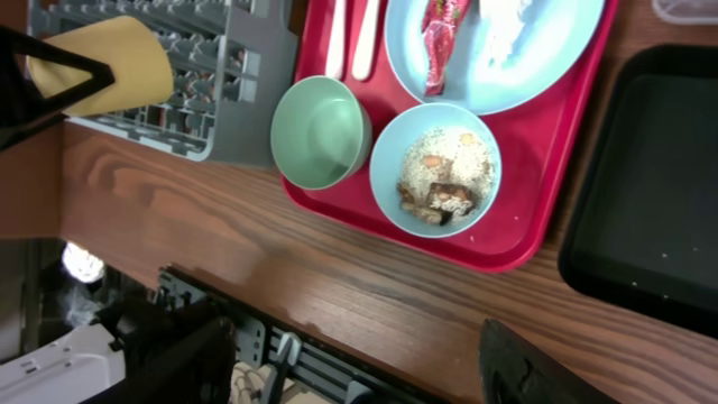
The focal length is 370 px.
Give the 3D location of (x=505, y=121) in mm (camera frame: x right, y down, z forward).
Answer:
(138, -73, 335)

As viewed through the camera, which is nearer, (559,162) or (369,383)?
(559,162)

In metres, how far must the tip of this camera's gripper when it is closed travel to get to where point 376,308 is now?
0.330

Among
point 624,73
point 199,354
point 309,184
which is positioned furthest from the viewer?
point 309,184

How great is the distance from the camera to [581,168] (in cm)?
30.8

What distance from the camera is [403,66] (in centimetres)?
37.1

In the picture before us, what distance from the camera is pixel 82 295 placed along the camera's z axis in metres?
1.749

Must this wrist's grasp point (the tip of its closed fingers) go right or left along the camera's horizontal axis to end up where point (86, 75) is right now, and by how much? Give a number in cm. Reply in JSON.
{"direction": "left", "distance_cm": 20.6}

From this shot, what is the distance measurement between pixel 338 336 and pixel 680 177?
1.194 ft

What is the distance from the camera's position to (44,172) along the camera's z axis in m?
0.771

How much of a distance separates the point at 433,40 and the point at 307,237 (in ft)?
0.865

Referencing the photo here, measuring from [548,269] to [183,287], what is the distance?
49.0cm

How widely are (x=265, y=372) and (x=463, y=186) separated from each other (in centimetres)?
34.4

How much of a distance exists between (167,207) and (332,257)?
0.331 meters

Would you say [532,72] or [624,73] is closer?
[624,73]

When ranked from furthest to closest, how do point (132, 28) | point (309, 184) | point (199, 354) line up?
point (309, 184), point (132, 28), point (199, 354)

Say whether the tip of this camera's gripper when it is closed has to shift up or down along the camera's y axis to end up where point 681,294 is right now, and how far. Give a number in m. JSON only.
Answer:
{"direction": "down", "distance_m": 0.037}

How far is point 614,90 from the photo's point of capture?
0.919 ft

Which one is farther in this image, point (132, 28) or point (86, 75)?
point (132, 28)

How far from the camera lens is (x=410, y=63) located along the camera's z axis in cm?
37.2

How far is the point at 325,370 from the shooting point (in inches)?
17.12

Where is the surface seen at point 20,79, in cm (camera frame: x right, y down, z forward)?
(-21.4, -7.8, 23.1)

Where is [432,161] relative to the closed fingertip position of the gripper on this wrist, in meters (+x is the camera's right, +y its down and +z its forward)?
(0.076, -0.074, 0.264)

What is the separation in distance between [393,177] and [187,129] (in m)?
0.357

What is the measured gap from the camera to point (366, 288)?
0.417 meters

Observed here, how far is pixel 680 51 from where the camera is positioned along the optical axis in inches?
9.86

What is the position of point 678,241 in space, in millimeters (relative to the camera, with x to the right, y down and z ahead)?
(247, 32, 276)
